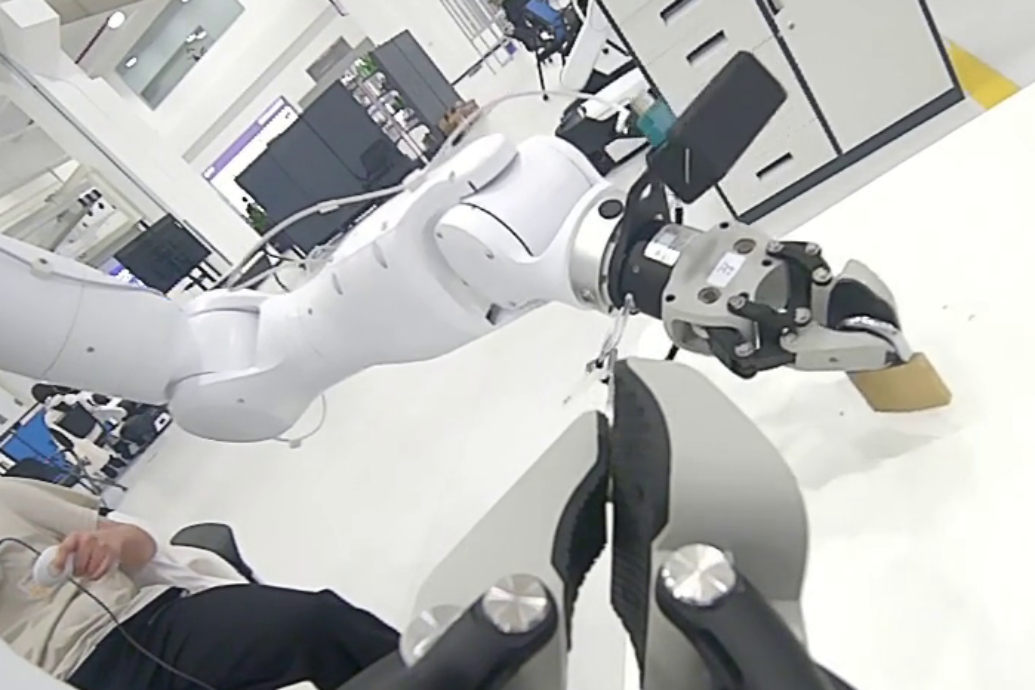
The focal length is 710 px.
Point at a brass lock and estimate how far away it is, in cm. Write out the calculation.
Pixel: (908, 385)
Edges: (865, 400), (940, 377)
Size in pixels = sqrt((940 - 865)^2 + (400 - 377)^2) = 78 px
Real size: about 4.2 cm
Distance = focal length * real size / size in pixels = 710 * 4.2 / 78 = 38.2 cm
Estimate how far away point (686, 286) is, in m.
0.383
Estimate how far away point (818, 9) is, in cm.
189.1
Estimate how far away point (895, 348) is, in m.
0.362
